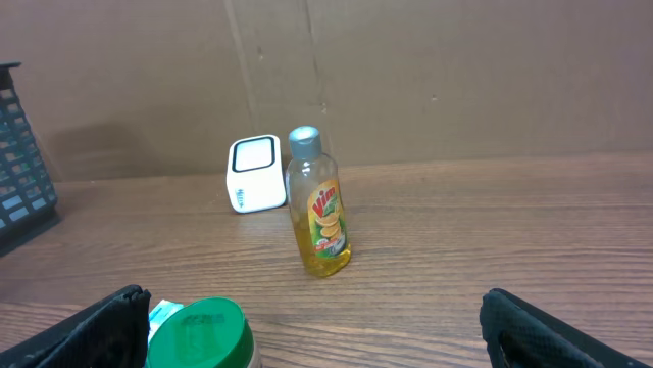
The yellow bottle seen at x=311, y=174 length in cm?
About 16.5 centimeters.

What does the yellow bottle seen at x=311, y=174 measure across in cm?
About 5.5 centimeters.

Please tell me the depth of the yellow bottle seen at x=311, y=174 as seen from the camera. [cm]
About 33.0 centimeters.

